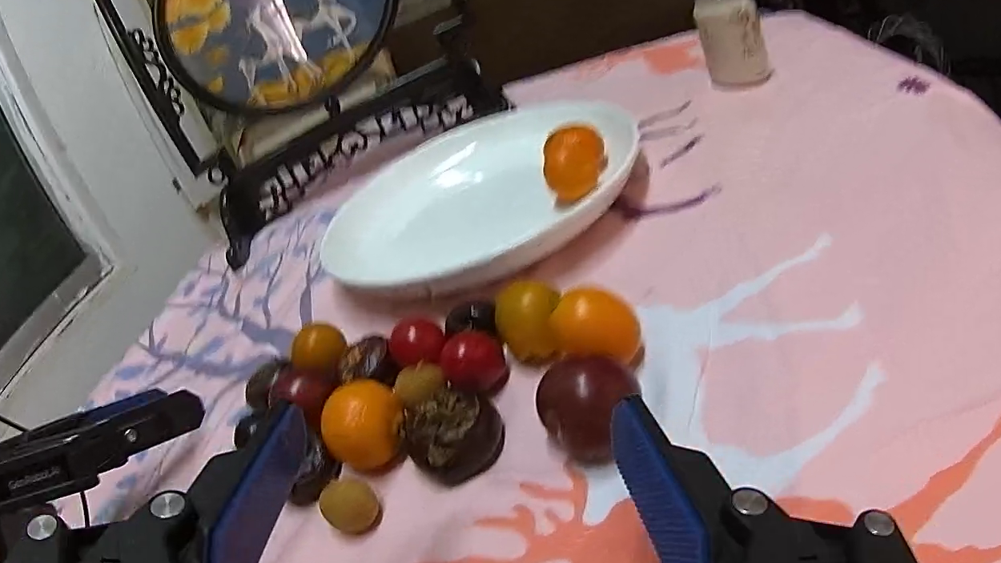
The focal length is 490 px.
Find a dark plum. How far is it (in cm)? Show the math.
Position in the image: (583, 407)
Edge pixels: (562, 448), (601, 357)
Size in pixels = sqrt((601 - 562)**2 + (448 - 357)**2) = 99 px
Actual size ~ 3.6 cm
Depth = focal length * actual size / size in pixels = 490 * 3.6 / 99 = 17.8 cm
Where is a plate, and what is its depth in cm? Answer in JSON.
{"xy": [437, 211], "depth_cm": 41.0}
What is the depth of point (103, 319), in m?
1.119
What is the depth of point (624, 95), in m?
0.477
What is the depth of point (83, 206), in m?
1.110
